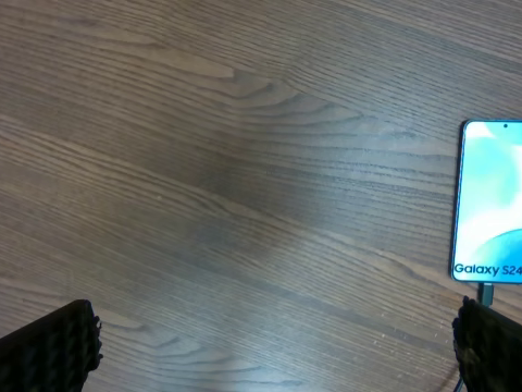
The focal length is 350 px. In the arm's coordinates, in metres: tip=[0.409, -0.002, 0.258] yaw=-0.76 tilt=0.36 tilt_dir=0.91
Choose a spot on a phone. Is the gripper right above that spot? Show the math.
Phone: at (504, 143)
Where the gripper would land: (275, 205)
Offset right in the image ≈ 0.213 m
Offset up in the image ≈ 0.065 m
Image right, in the arm's axes = (cos(yaw), sin(yaw)) = (cos(-0.76), sin(-0.76)) = (0.725, -0.689)
Image up, in the arm's axes = (-sin(yaw), cos(yaw)) = (0.689, 0.725)
Move = offset right * image right + offset up * image up = 0.213 * (0.725, -0.689) + 0.065 * (0.689, 0.725) = (0.199, -0.100) m
New position = tip + move = (0.409, -0.002) + (0.199, -0.100) = (0.608, -0.102) m
Length of the move = sqrt(0.199^2 + (-0.100)^2) = 0.223 m
Lined up (within 0.02 m)? 0.223 >= 0.02, so no
